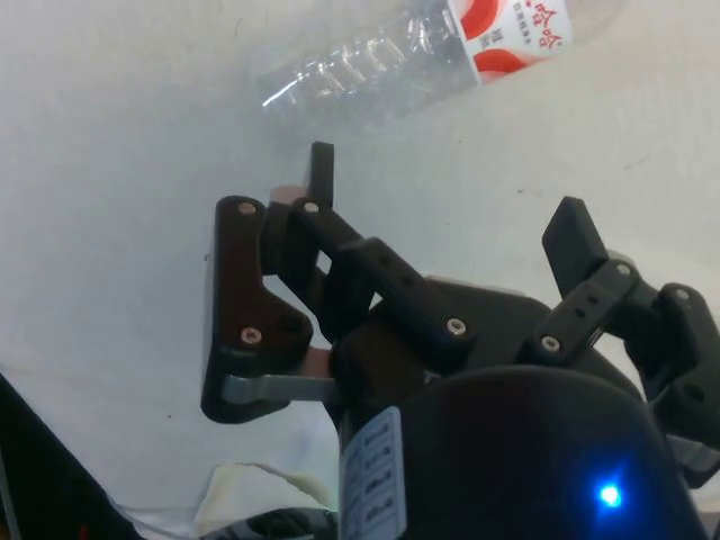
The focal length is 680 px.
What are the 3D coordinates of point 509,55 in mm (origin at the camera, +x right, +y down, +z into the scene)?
(70, -108, 329)

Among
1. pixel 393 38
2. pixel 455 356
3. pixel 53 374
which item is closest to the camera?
pixel 455 356

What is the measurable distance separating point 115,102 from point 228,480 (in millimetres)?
425

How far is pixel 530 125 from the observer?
0.427 m

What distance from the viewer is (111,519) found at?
802 millimetres

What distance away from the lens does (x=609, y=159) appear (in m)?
0.444

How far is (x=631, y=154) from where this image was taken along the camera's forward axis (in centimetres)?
44.1

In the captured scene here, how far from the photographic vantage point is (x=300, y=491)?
0.682 metres

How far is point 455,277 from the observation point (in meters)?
0.516

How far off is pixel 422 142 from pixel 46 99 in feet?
0.752

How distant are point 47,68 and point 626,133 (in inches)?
13.77

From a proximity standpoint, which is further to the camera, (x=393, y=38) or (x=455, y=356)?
(x=393, y=38)

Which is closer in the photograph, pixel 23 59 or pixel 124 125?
pixel 23 59

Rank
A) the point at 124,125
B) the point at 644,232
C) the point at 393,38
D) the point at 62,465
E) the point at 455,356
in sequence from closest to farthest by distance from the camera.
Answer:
the point at 455,356, the point at 393,38, the point at 124,125, the point at 644,232, the point at 62,465

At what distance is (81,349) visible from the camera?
0.573 meters

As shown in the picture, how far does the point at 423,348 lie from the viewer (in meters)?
0.140

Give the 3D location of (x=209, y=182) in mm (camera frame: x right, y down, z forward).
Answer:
(-101, -66, 456)

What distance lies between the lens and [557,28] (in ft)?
1.055

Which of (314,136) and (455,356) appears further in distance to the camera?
(314,136)

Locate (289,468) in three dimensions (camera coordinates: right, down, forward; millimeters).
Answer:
(-72, 185, 680)

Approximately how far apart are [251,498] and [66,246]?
350 mm

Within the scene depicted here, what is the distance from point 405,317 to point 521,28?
8.92 inches

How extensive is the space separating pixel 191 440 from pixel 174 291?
0.203 meters
